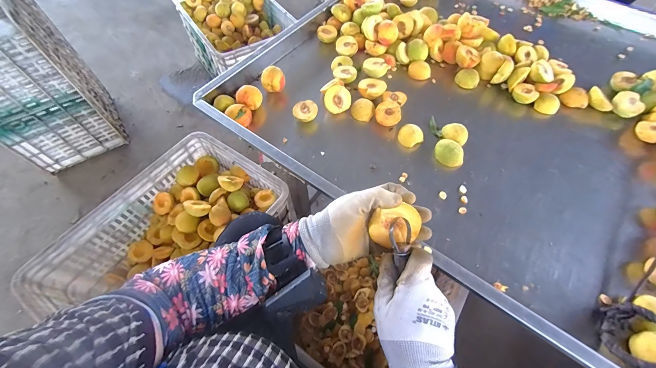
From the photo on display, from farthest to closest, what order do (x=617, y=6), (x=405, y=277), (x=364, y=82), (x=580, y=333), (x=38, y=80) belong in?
(x=617, y=6) > (x=38, y=80) > (x=364, y=82) > (x=580, y=333) > (x=405, y=277)

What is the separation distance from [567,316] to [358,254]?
0.416 metres

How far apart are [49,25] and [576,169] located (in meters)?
1.534

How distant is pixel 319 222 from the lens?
32.0 cm

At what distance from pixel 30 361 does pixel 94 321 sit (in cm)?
5.2

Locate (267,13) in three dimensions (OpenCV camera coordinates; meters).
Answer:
(-0.270, -0.757, 1.234)

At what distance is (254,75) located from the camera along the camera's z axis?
724mm

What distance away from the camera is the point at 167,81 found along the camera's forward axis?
127.9 centimetres

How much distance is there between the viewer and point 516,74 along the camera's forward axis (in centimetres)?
68.9

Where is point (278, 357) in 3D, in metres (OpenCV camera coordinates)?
(-0.052, 0.183, 0.291)

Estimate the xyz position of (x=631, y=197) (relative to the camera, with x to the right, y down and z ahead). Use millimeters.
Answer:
(643, 29, 588)

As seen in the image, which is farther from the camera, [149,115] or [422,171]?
[149,115]

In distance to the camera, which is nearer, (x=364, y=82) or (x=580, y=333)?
(x=580, y=333)

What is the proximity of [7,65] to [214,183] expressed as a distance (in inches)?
23.43

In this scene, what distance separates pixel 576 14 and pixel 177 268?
133.4 cm

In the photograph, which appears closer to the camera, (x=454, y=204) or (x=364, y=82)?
(x=454, y=204)

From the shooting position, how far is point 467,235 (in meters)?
0.525

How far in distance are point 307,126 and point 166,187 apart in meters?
0.455

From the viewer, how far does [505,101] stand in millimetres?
738

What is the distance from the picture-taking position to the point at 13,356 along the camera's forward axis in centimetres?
17.1

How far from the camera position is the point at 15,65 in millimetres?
723

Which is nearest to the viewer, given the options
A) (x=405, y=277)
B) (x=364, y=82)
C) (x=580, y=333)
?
(x=405, y=277)

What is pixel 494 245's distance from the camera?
1.690ft
